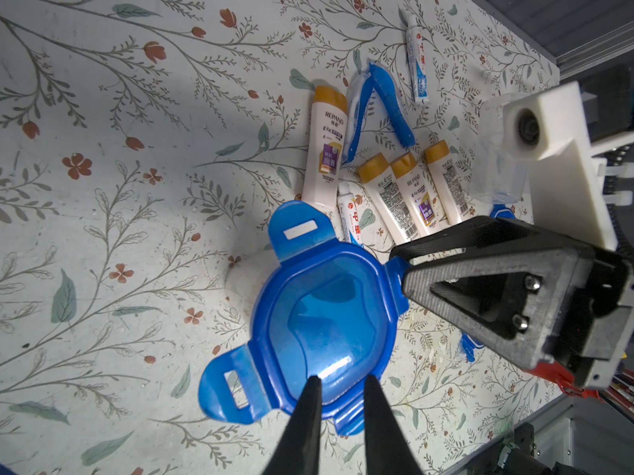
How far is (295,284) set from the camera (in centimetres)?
12.3

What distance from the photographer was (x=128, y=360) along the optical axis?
221 millimetres

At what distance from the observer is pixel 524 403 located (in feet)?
1.586

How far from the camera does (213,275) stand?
0.248 meters

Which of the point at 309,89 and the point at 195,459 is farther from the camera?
the point at 309,89

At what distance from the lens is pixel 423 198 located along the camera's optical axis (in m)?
0.331

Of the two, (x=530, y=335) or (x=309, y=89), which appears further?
(x=309, y=89)

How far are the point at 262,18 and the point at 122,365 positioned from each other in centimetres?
31.4

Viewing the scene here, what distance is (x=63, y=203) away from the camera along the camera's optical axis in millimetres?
206

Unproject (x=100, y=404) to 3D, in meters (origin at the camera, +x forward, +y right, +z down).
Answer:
(0.213, -0.160, 0.117)

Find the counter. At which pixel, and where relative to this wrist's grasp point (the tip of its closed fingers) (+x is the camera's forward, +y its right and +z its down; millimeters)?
[83, 246], offset (115, -178, -44)

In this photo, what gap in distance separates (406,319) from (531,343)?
241 mm

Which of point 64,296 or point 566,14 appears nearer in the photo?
point 64,296

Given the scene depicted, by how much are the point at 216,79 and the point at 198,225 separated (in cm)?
12.5

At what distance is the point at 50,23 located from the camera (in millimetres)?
203

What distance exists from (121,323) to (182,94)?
0.595ft

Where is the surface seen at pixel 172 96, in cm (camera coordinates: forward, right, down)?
(23.5, -12.0, -11.1)

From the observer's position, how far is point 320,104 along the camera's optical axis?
0.272 metres
